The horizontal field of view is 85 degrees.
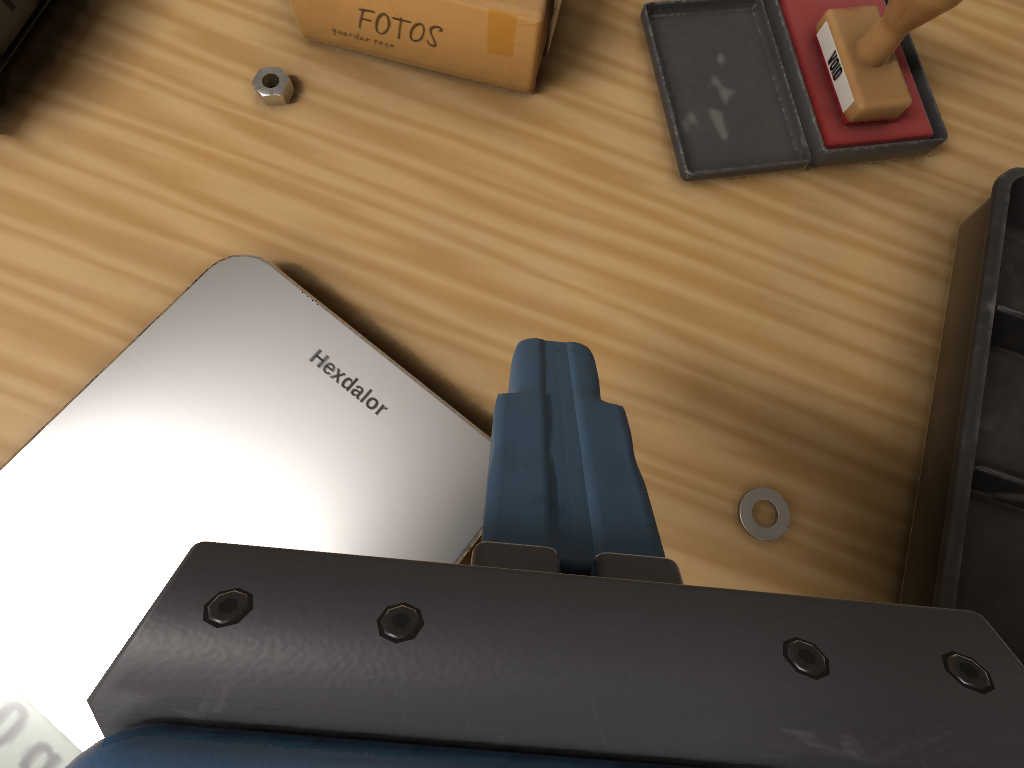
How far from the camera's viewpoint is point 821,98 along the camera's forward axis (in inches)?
11.87

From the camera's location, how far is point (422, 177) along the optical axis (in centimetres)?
29.0

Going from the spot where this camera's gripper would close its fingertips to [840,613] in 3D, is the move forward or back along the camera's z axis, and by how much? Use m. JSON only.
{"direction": "back", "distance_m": 0.088}

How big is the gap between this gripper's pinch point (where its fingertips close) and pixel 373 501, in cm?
11.6

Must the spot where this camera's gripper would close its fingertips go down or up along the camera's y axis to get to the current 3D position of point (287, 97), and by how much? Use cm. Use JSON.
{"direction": "up", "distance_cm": 14.9}

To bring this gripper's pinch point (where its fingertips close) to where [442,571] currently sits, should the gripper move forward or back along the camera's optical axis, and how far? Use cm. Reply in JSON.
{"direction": "back", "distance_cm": 8.8}

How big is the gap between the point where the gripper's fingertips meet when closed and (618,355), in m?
0.13

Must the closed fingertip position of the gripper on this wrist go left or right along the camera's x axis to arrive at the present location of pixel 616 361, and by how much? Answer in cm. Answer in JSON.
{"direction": "right", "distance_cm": 4.1}

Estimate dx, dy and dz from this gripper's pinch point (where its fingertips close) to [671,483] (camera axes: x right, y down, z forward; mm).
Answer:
(65, 46, 109)

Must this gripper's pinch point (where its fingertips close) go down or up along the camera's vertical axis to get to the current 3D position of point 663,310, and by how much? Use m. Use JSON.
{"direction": "up", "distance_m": 0.037}

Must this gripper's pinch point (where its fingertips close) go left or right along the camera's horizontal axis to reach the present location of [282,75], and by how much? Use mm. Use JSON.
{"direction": "left", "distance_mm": 128}

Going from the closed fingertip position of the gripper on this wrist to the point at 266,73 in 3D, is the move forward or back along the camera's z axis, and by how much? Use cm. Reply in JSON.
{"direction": "forward", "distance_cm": 13.6}

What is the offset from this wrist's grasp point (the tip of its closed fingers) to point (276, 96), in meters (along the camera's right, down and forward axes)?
(-0.130, -0.148, 0.134)

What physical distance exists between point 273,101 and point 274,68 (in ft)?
0.06

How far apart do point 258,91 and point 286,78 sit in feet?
0.05

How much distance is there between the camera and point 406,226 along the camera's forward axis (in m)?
0.28

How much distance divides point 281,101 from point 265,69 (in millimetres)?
17

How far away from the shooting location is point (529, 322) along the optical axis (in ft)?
0.91

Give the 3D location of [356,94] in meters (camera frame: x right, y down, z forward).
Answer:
(-0.083, -0.154, 0.299)

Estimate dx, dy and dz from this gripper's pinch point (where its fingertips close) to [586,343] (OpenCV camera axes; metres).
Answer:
(0.027, -0.020, 0.122)
